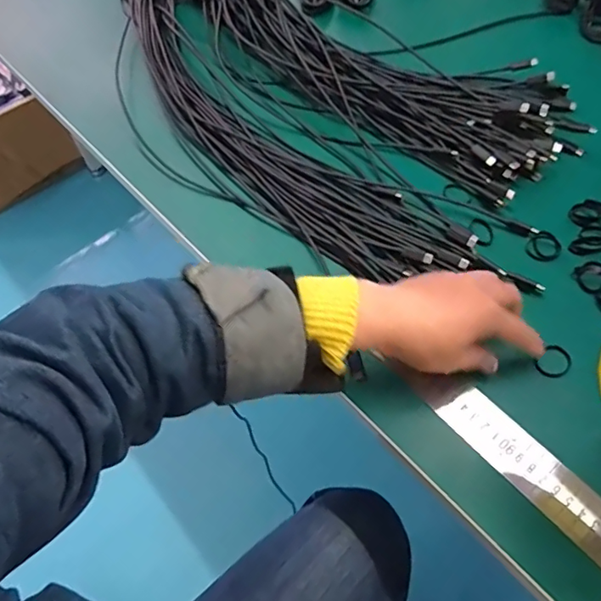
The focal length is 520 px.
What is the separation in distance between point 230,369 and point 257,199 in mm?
260

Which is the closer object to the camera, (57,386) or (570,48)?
(57,386)

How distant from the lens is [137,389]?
0.962 ft

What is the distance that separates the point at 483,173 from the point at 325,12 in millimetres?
381

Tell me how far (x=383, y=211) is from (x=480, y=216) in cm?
9.3

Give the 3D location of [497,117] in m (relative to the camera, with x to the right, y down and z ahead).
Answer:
(0.212, -0.197, 0.558)

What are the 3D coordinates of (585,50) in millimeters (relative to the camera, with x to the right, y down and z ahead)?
(357, -313, 651)

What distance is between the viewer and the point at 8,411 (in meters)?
0.232

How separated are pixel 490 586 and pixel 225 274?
86.1 centimetres

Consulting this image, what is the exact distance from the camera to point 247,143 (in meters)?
0.561

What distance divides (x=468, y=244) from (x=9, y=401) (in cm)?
37.5

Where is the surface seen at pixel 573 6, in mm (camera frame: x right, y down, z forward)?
(361, -389, 687)

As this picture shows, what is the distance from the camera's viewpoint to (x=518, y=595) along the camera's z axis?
0.925 metres

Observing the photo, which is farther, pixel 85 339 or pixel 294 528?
pixel 294 528

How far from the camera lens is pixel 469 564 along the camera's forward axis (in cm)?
90.5

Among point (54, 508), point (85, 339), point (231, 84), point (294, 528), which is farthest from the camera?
point (231, 84)

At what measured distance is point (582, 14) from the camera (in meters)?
0.676

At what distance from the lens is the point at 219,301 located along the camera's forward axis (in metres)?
0.311

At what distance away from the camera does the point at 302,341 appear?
32.7 cm

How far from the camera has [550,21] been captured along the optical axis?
0.673 metres

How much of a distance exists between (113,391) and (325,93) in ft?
1.391

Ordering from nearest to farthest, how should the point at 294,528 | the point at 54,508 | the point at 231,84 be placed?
1. the point at 54,508
2. the point at 294,528
3. the point at 231,84

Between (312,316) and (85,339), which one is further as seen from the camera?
(312,316)
